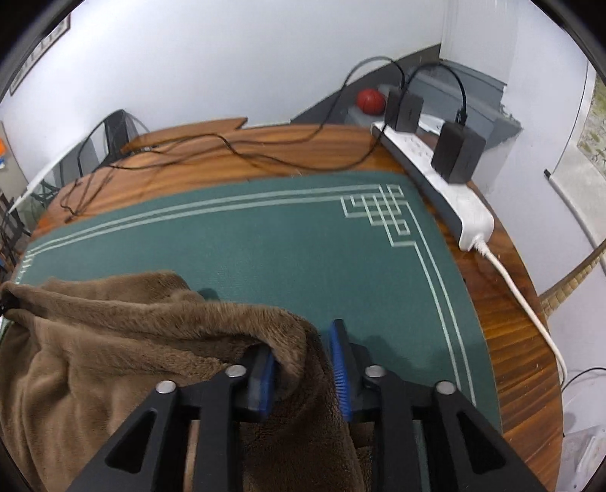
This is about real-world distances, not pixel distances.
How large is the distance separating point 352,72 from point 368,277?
1.693 metres

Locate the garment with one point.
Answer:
(112, 340)

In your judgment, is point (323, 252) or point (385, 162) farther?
point (385, 162)

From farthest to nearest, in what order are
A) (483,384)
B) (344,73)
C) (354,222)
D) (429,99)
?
1. (344,73)
2. (429,99)
3. (354,222)
4. (483,384)

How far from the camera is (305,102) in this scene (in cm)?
145.4

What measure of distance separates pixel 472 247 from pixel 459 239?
0.030 m

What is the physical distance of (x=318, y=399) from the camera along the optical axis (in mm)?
93

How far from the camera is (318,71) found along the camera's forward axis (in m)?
1.275

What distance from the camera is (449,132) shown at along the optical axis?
187 millimetres

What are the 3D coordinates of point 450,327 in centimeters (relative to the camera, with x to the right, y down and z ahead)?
(11.4, 6.0, 14.7)

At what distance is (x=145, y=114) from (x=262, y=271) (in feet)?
6.191

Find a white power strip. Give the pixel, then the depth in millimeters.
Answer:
(435,181), 223 millimeters

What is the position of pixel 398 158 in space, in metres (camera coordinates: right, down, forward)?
(0.123, -0.116, 0.275)

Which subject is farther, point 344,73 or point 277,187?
point 344,73

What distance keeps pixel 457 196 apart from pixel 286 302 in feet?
0.667

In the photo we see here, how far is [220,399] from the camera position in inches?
2.14

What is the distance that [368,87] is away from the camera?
1376mm

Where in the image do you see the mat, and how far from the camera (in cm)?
(283, 246), 20.6 cm

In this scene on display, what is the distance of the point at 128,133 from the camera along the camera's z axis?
1.276 meters

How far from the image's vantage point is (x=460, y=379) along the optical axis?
0.396ft
